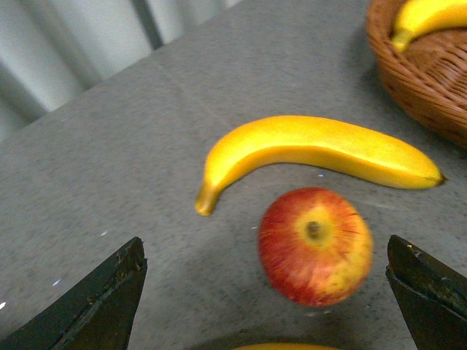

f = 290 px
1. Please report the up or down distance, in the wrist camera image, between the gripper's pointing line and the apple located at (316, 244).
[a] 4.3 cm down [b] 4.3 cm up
[a] 4.3 cm down
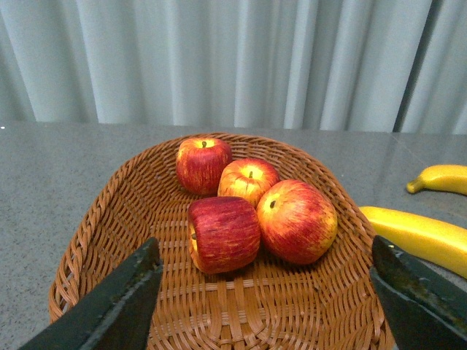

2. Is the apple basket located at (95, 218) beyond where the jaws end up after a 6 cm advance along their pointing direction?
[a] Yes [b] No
[a] Yes
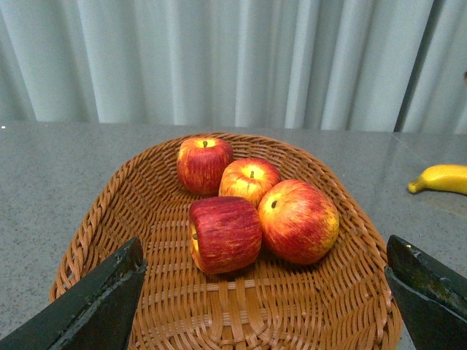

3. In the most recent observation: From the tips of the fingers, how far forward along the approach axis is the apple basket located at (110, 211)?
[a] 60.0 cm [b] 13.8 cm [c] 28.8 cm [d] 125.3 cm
[b] 13.8 cm
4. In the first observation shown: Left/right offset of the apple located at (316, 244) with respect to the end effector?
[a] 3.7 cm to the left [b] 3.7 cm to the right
[b] 3.7 cm to the right
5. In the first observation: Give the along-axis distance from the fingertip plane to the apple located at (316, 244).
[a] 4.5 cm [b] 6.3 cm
[a] 4.5 cm
